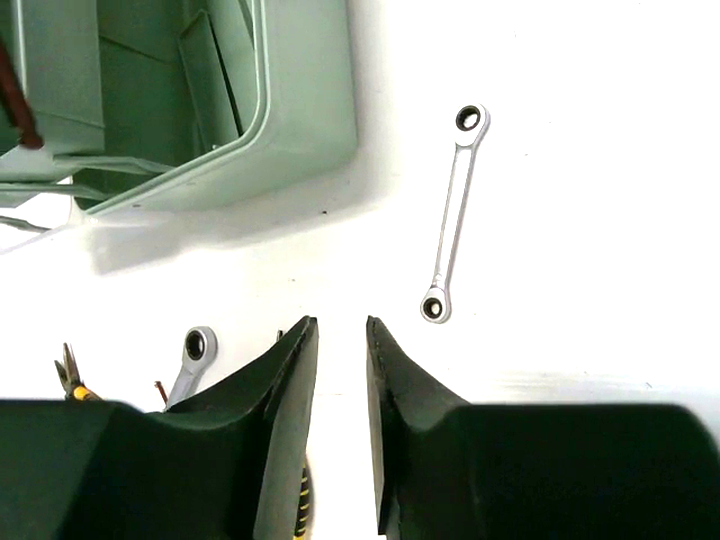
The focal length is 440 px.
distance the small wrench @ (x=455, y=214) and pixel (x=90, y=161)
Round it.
Roughly 0.24 metres
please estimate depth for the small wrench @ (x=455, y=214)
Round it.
Roughly 0.28 metres
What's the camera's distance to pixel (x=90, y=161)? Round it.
Roughly 0.28 metres
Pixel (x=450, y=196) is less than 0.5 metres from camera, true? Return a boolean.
True
